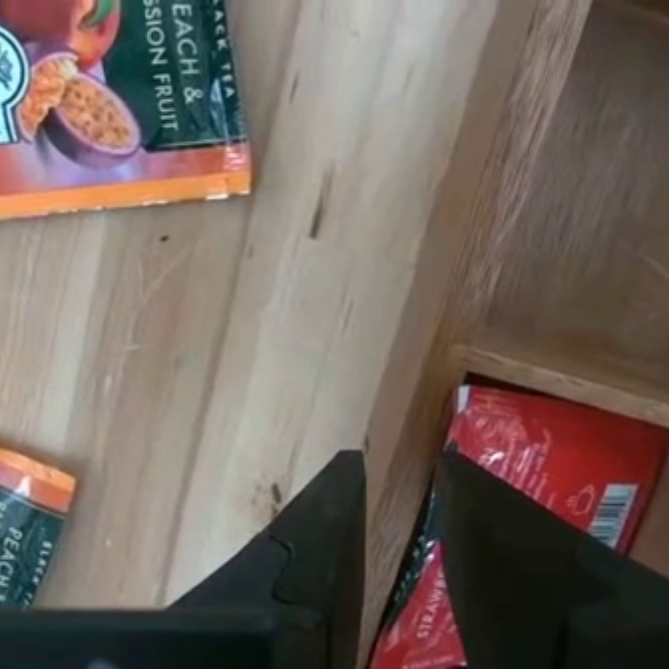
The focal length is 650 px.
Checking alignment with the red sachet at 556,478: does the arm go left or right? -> right
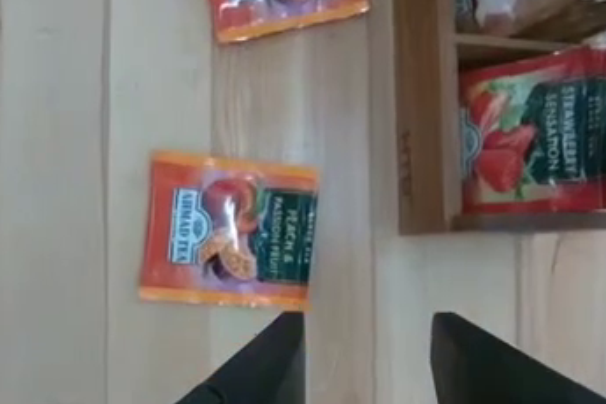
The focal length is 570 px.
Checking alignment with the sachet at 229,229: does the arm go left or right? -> left
